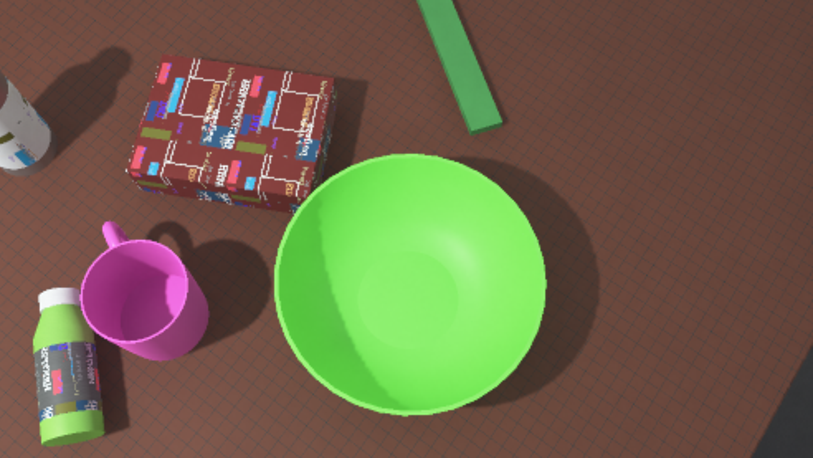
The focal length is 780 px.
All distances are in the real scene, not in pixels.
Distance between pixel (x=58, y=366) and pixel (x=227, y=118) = 23.0 centimeters
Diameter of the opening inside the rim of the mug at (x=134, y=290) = 7.3 centimeters
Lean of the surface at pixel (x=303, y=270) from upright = 34 degrees
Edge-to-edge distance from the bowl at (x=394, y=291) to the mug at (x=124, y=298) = 5.9 centimeters
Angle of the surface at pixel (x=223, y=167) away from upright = 90 degrees
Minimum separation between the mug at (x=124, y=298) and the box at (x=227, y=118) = 4.7 centimeters
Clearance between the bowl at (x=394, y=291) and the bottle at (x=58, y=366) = 15.0 centimeters
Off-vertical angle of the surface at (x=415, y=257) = 88 degrees
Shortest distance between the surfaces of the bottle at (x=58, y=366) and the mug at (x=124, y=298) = 1.5 centimeters
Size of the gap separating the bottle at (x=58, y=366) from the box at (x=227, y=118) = 9.8 centimeters
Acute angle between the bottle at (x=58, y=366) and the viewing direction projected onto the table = 17 degrees
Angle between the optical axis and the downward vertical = 20 degrees
